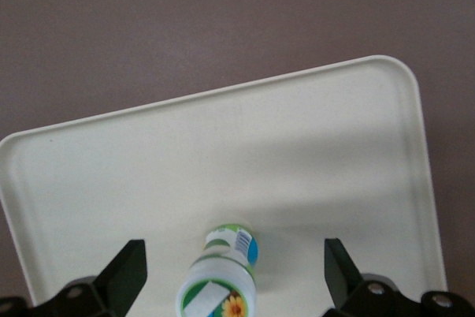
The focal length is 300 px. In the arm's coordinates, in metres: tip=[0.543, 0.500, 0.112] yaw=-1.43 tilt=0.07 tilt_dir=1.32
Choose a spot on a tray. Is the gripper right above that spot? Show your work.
Tray: pixel (315, 153)
Where the gripper would land: (254, 181)
Offset right in the image ≈ 0.056 m
Offset up in the image ≈ 0.024 m
Image right, in the arm's axes = (cos(yaw), sin(yaw)) = (cos(-1.43), sin(-1.43)) = (0.140, -0.990)
Image up, in the arm's axes = (-sin(yaw), cos(yaw)) = (0.990, 0.140)
Move = offset right * image right + offset up * image up = 0.056 * (0.140, -0.990) + 0.024 * (0.990, 0.140) = (0.032, -0.052) m
New position = tip + move = (0.543, 0.500) + (0.032, -0.052) = (0.575, 0.448) m
Length of the move = sqrt(0.032^2 + (-0.052)^2) = 0.061 m
Lined up (within 0.02 m)? 0.061 >= 0.02, so no
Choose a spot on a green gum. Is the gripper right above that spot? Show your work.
Green gum: pixel (220, 289)
Where the gripper would land: (254, 181)
Offset right in the image ≈ -0.018 m
Offset up in the image ≈ -0.053 m
Image right, in the arm's axes = (cos(yaw), sin(yaw)) = (cos(-1.43), sin(-1.43)) = (0.140, -0.990)
Image up, in the arm's axes = (-sin(yaw), cos(yaw)) = (0.990, 0.140)
Move = offset right * image right + offset up * image up = -0.018 * (0.140, -0.990) + (-0.053) * (0.990, 0.140) = (-0.055, 0.010) m
New position = tip + move = (0.543, 0.500) + (-0.055, 0.010) = (0.488, 0.510) m
Length of the move = sqrt((-0.055)^2 + 0.010^2) = 0.056 m
Lined up (within 0.02 m)? 0.056 >= 0.02, so no
